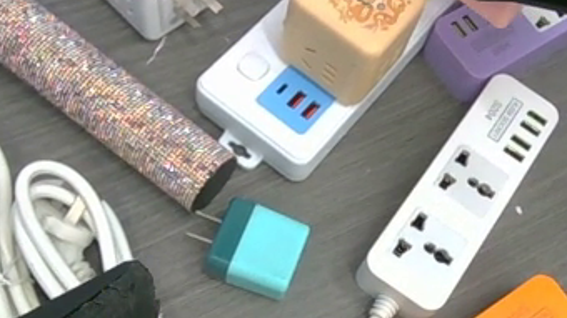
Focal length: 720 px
Looking at the gripper camera image, is the white power strip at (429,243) narrower than 100 millimeters? (Y/N)
Y
With the wrist camera held in place, toward which side should the white power strip be moved to centre it horizontally in the image?
left
